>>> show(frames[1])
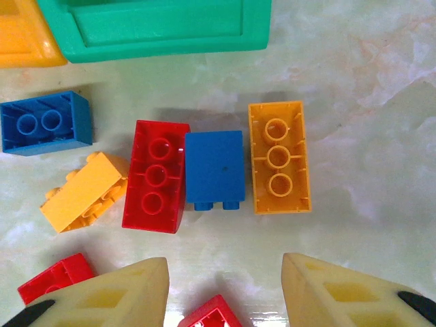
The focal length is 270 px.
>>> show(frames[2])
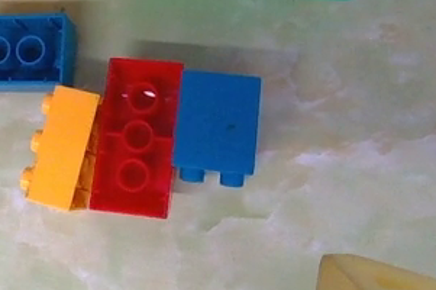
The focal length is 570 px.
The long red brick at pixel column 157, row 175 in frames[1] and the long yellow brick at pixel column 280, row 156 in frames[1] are 2.9 inches apart.
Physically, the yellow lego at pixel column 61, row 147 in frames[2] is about 1.9 inches in length.
